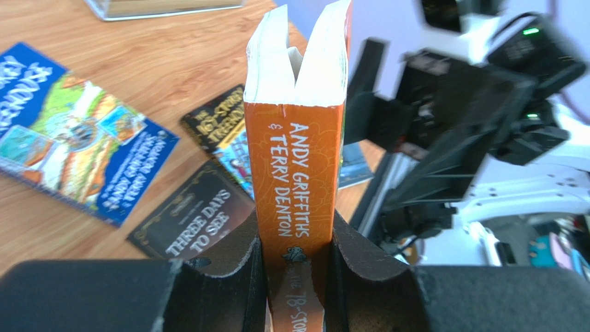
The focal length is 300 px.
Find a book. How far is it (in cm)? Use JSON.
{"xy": [85, 149], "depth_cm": 32.9}
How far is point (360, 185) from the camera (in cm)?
64.1
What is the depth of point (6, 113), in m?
0.300
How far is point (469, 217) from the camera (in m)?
0.508
